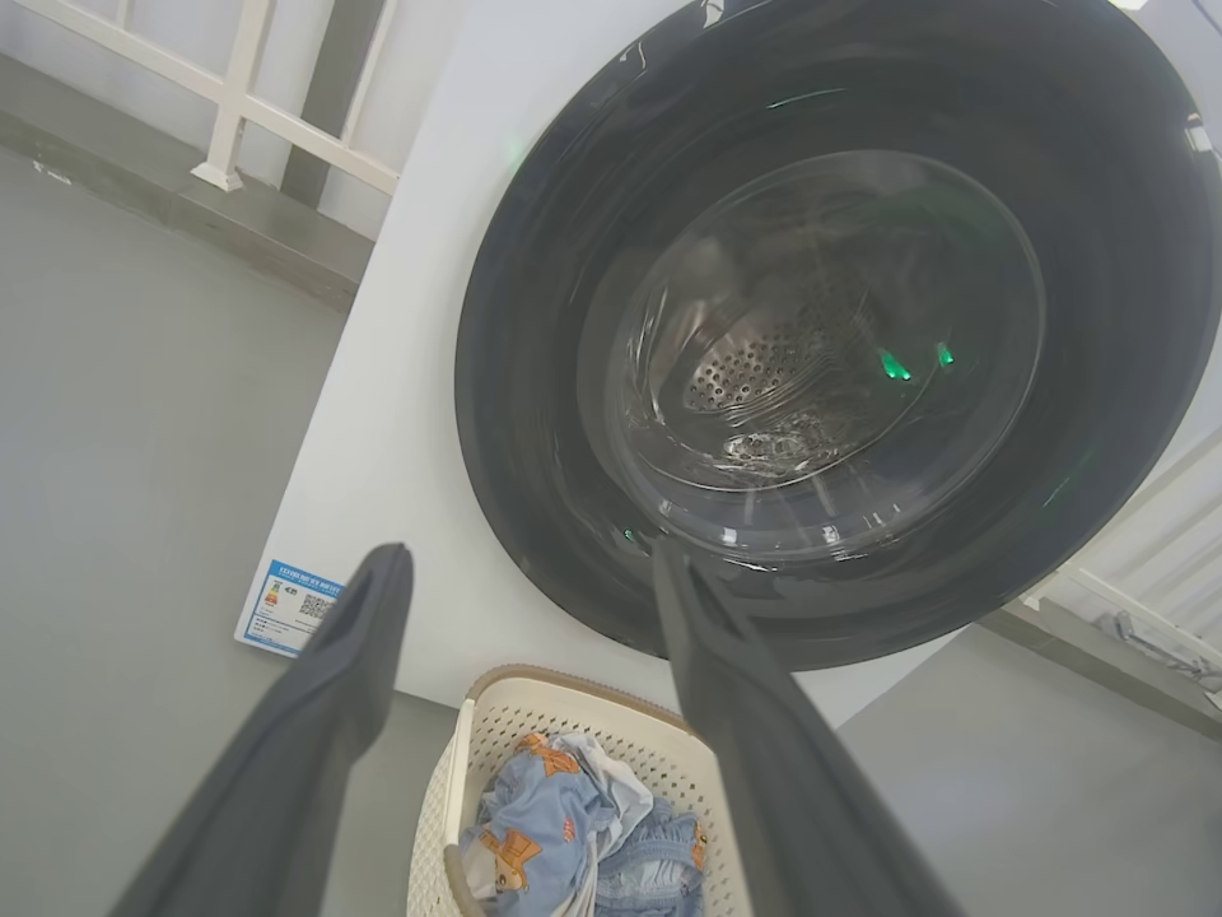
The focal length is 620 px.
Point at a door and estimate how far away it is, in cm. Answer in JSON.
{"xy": [525, 381], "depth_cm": 39.7}
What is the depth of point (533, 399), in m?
0.407
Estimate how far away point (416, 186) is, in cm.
35.1
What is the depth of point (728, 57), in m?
0.294
